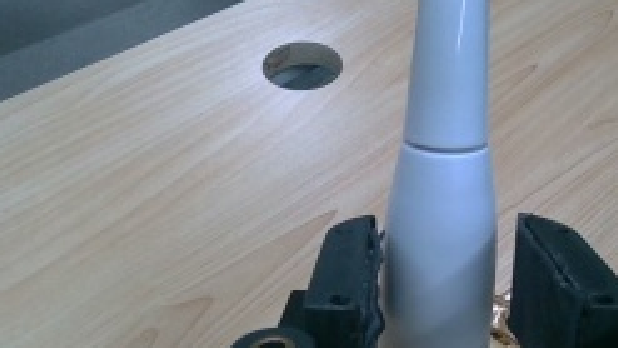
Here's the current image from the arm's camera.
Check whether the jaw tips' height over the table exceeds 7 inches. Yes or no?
no

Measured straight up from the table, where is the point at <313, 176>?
It's 0.0 inches up.

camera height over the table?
The camera is at 8.2 inches.

